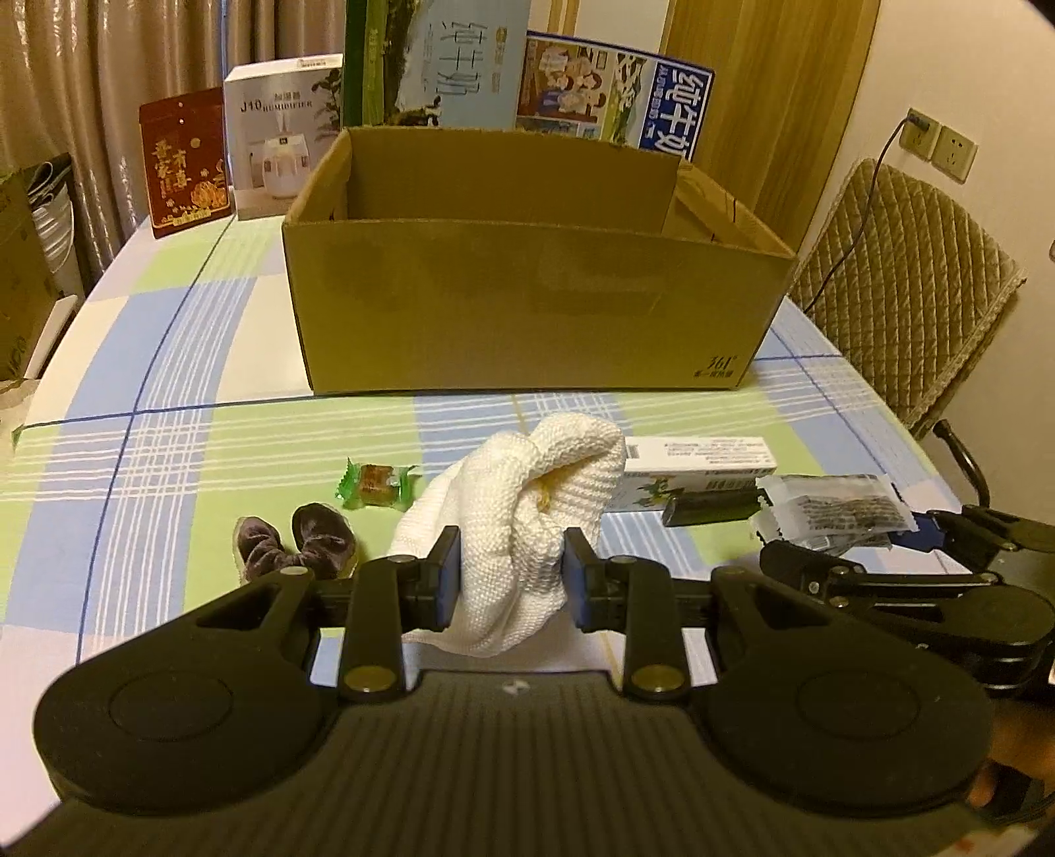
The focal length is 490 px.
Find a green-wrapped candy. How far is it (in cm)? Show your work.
Location: (376, 485)
Edges: (375, 506), (380, 465)
Size in the image = √((380 − 375)² + (506 − 465)²) = 41 px
Real size ≈ 2.4 cm
Depth = focal length × real size ÷ size in the image = 490 × 2.4 ÷ 41 = 28.7 cm
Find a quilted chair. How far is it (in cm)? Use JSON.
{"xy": [904, 291], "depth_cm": 66.3}
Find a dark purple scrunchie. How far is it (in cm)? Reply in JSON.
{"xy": [323, 540], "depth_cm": 21.2}
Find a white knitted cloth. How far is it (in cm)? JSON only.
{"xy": [528, 508], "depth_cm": 14.4}
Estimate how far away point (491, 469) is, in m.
0.143
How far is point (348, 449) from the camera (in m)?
0.297
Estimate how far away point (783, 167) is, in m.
0.787
